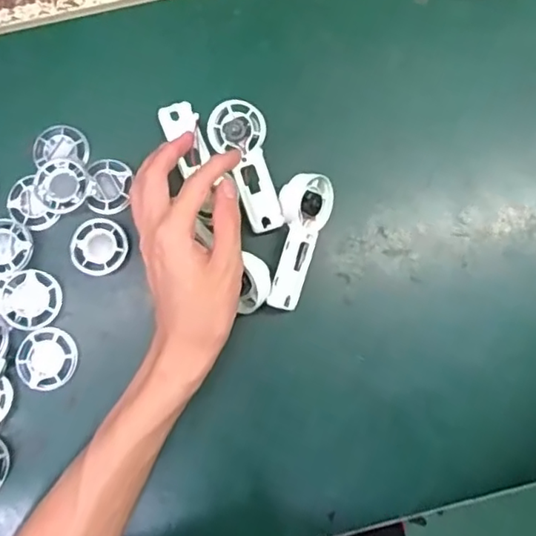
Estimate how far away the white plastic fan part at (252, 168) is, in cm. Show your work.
Endpoints: (222, 102), (282, 225)
Real size ≈ 9.7 cm
Size in the image = √((282 − 222)² + (225 − 102)²) = 137 px
Focal length ≈ 590 px
Depth = focal length × real size / size in the image = 590 × 9.7 / 137 = 41.8 cm
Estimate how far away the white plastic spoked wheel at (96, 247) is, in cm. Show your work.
Endpoints: (69, 247), (129, 247)
Real size ≈ 4.2 cm
Size in the image = 129 − 69 = 60 px
Depth = focal length × real size / size in the image = 590 × 4.2 / 60 = 41.3 cm
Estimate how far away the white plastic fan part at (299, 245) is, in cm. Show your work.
Endpoints: (309, 173), (292, 310)
Real size ≈ 9.6 cm
Size in the image = √((309 − 292)² + (310 − 173)²) = 138 px
Depth = focal length × real size / size in the image = 590 × 9.6 / 138 = 41.0 cm
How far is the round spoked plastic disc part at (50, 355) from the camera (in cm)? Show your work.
Endpoints: (46, 326), (46, 391)
Real size ≈ 4.4 cm
Size in the image = 391 − 326 = 65 px
Depth = focal length × real size / size in the image = 590 × 4.4 / 65 = 39.9 cm
